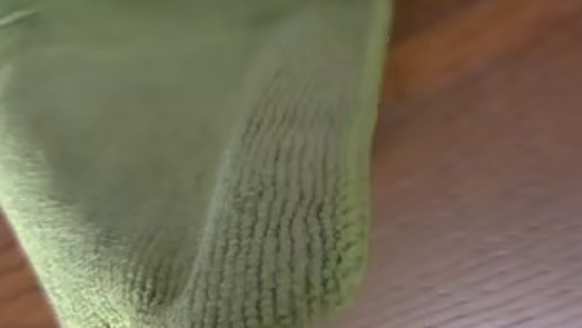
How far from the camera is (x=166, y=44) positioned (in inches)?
8.15

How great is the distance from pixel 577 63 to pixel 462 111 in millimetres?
30

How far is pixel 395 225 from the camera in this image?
0.665 ft

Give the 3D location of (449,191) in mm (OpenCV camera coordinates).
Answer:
(46, 9, 194)

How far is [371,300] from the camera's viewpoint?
0.21 meters

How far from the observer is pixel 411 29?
0.19m

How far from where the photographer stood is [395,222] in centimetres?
20.2

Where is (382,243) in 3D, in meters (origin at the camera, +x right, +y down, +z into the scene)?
(0.029, 0.026, 0.205)

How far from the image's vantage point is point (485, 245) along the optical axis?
191mm

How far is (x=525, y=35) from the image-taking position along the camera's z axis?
0.589ft

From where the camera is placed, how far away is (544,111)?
18.0 centimetres

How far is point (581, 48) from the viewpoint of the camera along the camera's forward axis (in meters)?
0.17

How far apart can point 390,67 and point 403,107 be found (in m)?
0.01

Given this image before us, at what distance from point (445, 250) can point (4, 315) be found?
23.4 centimetres

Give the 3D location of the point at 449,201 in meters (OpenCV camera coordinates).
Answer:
(0.046, 0.011, 0.194)

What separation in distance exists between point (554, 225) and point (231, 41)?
0.11 meters
